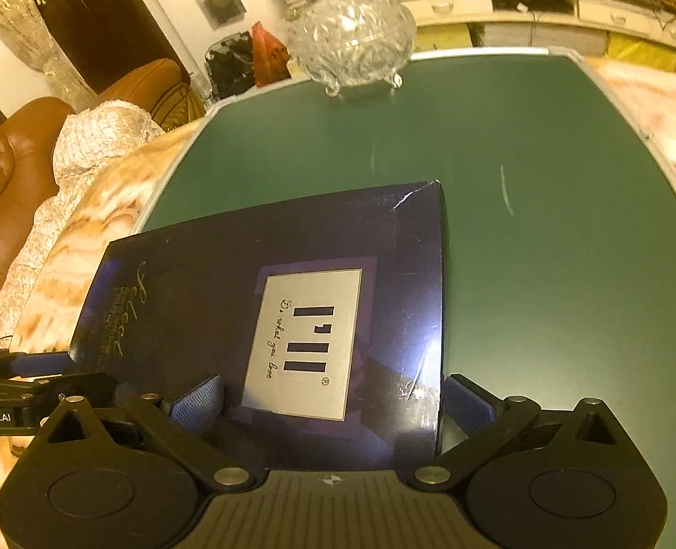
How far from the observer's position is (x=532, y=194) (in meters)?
0.21

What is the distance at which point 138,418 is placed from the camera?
2.74 inches

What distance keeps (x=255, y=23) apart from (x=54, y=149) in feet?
3.91

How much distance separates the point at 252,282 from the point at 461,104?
27.9cm

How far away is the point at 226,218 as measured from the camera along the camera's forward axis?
0.18 m

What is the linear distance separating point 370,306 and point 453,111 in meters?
0.26

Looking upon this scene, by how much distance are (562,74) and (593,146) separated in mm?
154

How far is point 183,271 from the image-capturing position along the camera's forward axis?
0.581ft

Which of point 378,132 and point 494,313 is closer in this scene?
point 494,313

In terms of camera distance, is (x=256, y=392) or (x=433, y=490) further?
(x=256, y=392)

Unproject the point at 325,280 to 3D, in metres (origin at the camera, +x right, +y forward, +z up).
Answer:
(-0.005, 0.147, -0.003)

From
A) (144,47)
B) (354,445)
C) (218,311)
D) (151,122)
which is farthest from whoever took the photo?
(144,47)

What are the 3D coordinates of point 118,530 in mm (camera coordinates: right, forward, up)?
(-33, 33, -38)

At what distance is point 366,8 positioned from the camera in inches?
10.97

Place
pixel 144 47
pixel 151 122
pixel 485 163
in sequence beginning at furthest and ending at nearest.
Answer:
pixel 144 47 → pixel 151 122 → pixel 485 163

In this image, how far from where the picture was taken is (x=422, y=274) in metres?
0.13

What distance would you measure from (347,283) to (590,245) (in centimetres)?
16.5

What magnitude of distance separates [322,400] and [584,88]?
410mm

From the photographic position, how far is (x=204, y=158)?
15.72 inches

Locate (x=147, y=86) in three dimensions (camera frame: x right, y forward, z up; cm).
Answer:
(-71.3, 101.7, 72.4)

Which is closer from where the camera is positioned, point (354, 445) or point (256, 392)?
point (354, 445)

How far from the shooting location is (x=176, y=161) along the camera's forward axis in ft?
1.38

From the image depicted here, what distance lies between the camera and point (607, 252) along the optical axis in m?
0.17
